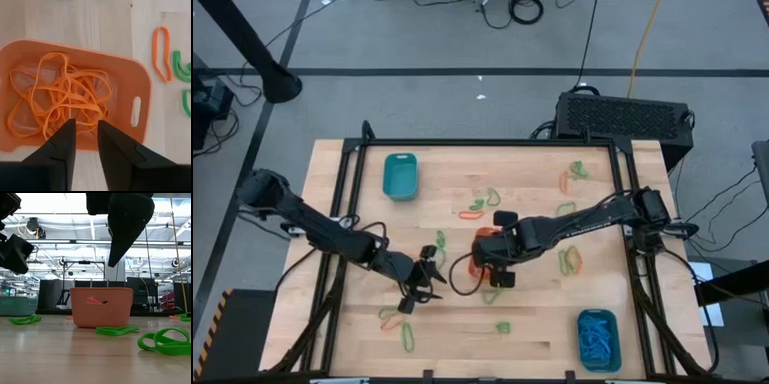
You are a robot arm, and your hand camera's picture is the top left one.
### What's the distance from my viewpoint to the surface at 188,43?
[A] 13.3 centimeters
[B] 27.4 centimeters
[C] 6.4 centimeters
B

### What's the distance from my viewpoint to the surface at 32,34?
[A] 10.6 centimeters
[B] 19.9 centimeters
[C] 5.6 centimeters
B

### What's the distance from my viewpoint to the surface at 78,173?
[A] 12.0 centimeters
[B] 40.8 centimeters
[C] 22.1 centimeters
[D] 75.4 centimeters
C

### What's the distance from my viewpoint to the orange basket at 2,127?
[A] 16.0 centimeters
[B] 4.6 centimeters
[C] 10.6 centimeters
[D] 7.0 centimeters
A

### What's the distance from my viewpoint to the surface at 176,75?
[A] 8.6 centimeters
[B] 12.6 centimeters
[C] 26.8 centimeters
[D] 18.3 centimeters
C

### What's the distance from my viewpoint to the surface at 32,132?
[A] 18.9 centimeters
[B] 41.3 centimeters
A

